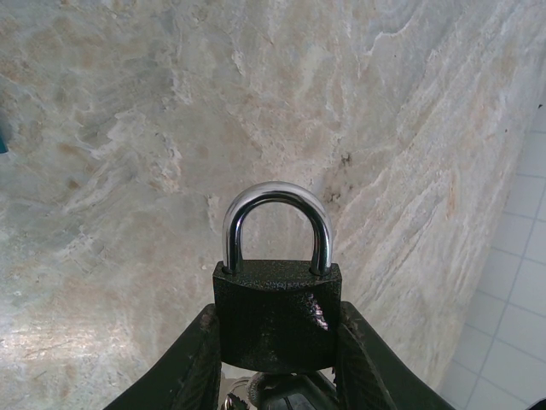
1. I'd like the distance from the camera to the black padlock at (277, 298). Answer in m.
The depth is 0.09m.
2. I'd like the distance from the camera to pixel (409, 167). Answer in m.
The depth is 0.34m.
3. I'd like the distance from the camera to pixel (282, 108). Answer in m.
The depth is 0.23m.
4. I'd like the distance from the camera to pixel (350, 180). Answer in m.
The depth is 0.29m.
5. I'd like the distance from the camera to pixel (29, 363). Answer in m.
The depth is 0.17m.
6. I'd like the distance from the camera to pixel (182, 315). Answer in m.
The depth is 0.22m.
